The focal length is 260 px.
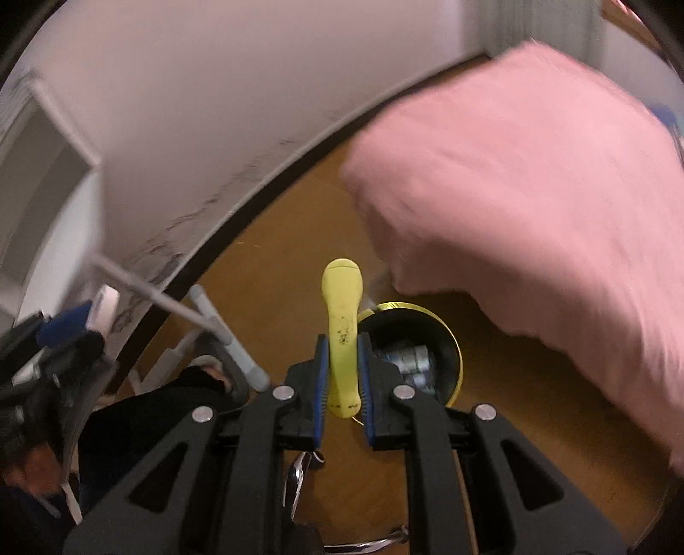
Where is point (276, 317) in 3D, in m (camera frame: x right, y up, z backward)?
(-0.217, -0.121, -0.818)

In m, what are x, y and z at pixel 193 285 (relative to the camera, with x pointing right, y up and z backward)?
(-0.633, -0.022, -0.974)

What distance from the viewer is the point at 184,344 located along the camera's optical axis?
0.774m

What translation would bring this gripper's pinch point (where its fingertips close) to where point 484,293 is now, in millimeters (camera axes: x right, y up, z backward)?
(238, 13, -271)

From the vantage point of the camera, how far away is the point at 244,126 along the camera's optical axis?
787 millimetres

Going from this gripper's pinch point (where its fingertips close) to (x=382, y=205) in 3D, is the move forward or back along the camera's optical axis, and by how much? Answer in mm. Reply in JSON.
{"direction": "forward", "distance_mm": 315}

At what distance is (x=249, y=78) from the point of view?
66.2 centimetres

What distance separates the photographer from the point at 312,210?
3.230 feet

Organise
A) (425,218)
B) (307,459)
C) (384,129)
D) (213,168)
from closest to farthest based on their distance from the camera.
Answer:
(425,218), (384,129), (307,459), (213,168)

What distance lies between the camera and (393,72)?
1.064m

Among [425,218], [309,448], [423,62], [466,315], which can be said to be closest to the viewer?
[309,448]

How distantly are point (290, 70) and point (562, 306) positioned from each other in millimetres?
1083

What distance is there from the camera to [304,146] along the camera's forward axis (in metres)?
1.038

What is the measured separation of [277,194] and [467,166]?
2.848ft

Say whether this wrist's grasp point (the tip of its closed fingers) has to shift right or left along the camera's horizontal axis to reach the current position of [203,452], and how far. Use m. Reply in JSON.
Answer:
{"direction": "left", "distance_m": 0.038}

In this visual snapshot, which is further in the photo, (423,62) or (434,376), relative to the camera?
(423,62)

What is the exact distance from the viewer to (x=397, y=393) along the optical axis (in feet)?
0.252

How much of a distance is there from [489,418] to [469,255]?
1.090 ft

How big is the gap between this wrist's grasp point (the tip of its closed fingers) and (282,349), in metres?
0.686

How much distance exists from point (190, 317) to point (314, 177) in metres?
0.757

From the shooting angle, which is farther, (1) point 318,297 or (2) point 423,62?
(2) point 423,62

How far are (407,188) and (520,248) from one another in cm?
20.4

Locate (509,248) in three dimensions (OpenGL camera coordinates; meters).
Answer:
(0.229, 0.044, -0.309)

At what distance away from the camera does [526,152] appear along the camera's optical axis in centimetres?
38.9

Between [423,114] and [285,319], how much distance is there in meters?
0.691

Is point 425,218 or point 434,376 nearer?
point 425,218

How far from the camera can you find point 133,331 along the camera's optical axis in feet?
2.988
